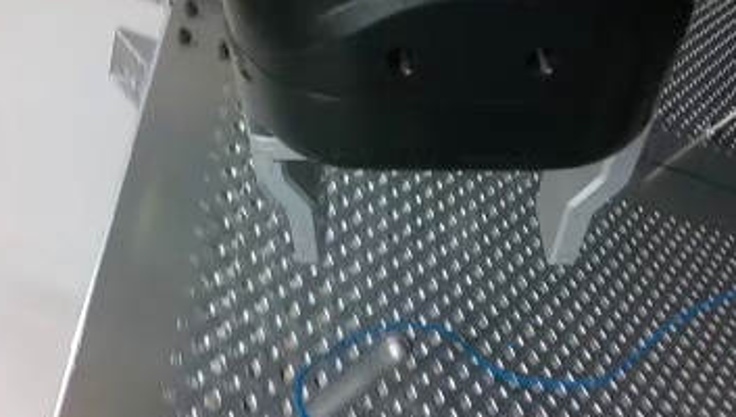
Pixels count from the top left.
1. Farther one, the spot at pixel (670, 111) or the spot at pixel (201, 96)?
Measured from the camera, the farther of the spot at pixel (670, 111) and the spot at pixel (201, 96) is the spot at pixel (670, 111).
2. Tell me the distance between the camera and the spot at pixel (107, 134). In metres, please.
The spot at pixel (107, 134) is at a depth of 0.426 metres.
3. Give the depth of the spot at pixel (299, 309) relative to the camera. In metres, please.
The spot at pixel (299, 309) sits 0.399 metres from the camera.
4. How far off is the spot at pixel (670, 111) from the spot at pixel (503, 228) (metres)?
The real-world distance between the spot at pixel (503, 228) and the spot at pixel (670, 111) is approximately 0.337 metres.
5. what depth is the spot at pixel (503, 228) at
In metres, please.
From where the picture was taken, the spot at pixel (503, 228) is about 0.508 metres away.
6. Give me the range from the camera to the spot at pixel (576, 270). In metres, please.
The camera sees the spot at pixel (576, 270) at a depth of 0.519 metres.
